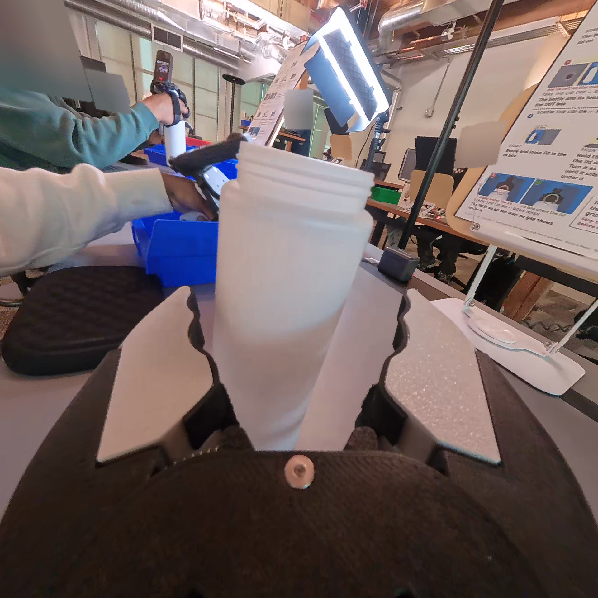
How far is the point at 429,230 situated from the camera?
5.935 feet

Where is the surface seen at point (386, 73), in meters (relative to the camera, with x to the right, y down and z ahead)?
(1.634, -4.214, 4.692)

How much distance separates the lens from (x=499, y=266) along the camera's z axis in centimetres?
183.5

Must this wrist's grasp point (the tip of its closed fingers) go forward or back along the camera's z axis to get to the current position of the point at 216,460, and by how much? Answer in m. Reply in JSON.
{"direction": "back", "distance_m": 0.093}

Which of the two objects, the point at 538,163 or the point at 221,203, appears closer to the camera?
the point at 221,203

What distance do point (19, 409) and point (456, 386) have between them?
0.922ft

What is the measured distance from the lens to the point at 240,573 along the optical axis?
0.126ft

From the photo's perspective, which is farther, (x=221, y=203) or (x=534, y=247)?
(x=534, y=247)

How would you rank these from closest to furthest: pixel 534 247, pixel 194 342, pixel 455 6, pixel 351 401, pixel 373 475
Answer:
pixel 373 475, pixel 194 342, pixel 351 401, pixel 534 247, pixel 455 6

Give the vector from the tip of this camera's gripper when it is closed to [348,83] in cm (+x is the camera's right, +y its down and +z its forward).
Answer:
(13.8, -58.7, 55.0)

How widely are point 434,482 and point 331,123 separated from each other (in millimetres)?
3209

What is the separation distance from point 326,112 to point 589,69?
9.096 feet

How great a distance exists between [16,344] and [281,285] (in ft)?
0.835

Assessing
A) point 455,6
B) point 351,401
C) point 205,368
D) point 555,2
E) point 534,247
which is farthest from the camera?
point 555,2

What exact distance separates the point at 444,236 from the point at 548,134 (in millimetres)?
1518

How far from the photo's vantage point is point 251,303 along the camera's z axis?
11.3 centimetres

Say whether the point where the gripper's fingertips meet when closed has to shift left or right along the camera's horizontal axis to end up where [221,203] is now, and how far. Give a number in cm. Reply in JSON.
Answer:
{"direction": "left", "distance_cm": 3.2}

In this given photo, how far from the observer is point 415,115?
481.0 cm

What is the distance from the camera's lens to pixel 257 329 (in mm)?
118

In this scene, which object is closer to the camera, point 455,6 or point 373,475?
point 373,475

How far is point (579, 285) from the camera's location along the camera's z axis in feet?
4.154

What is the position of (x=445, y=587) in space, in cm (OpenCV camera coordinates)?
(2.2, 4.3, 3.8)

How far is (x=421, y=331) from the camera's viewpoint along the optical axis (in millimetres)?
93

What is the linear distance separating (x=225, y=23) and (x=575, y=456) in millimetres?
7250

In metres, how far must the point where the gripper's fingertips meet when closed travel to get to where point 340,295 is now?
0.033

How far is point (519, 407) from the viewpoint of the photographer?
2.65 inches

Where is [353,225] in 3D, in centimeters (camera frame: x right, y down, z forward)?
(2.2, -3.0, 10.1)
